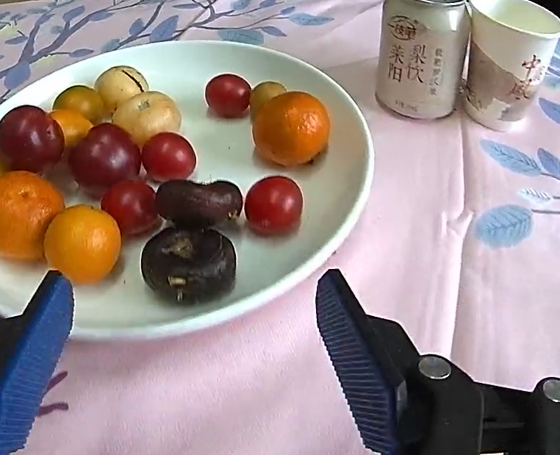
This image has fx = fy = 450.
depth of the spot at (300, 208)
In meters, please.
0.220 metres

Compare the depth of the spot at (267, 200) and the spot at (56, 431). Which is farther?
The spot at (267, 200)

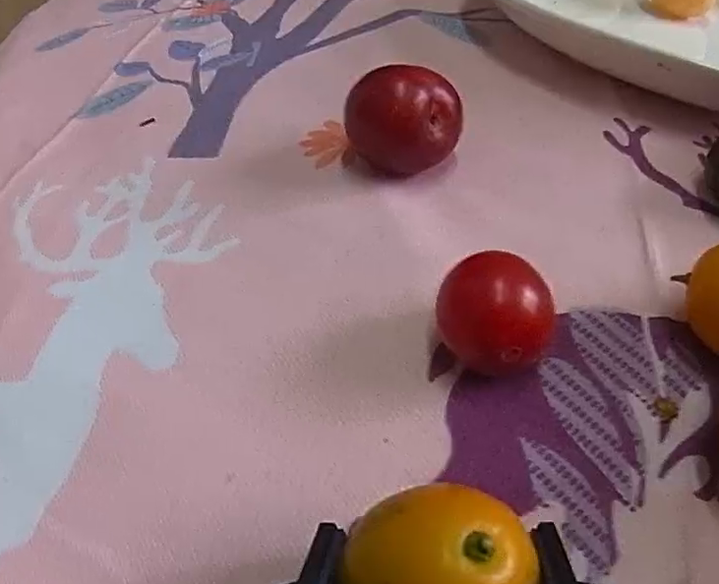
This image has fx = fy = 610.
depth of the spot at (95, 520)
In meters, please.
0.133 metres

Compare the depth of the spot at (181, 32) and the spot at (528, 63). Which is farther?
The spot at (181, 32)

